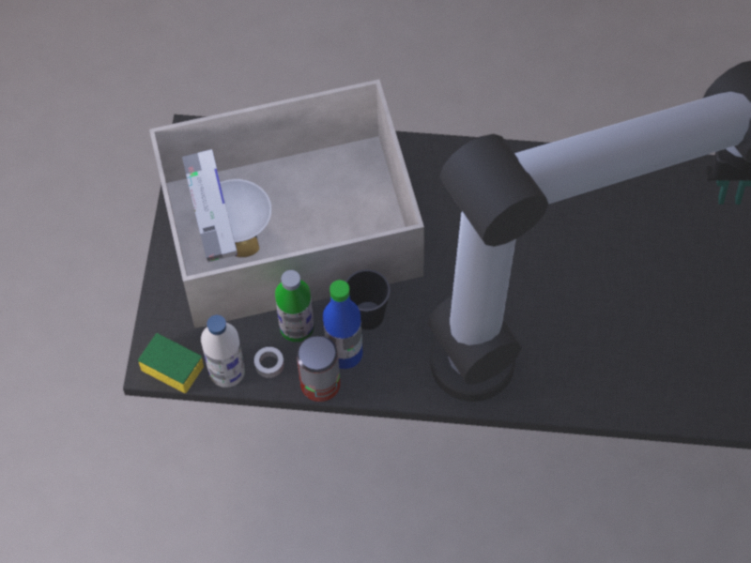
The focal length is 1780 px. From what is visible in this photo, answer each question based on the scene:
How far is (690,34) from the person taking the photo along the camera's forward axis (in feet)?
13.506

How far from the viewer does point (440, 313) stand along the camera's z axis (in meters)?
2.862

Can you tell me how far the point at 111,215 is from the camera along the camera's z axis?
3922 millimetres

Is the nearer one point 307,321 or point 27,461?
point 307,321

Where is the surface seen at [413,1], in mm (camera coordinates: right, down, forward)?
(89, -656, 4178)

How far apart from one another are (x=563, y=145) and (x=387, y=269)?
56.2 cm

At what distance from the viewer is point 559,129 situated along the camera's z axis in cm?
400.2

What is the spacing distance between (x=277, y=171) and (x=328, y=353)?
0.445 m

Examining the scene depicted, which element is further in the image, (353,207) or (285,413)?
(285,413)

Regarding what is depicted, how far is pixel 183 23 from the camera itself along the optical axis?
4.161 metres

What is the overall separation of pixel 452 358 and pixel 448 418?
131mm

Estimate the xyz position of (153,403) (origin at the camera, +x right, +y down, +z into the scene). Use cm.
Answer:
(-46.1, 25.4, 370.6)

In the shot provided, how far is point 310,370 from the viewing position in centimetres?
284.8

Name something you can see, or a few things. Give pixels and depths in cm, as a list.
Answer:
- cup (369, 296): 302.1 cm
- sponge (171, 362): 294.6 cm

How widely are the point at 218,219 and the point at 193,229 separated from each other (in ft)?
0.481

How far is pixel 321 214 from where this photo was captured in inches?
122.74

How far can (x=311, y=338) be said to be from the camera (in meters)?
2.872
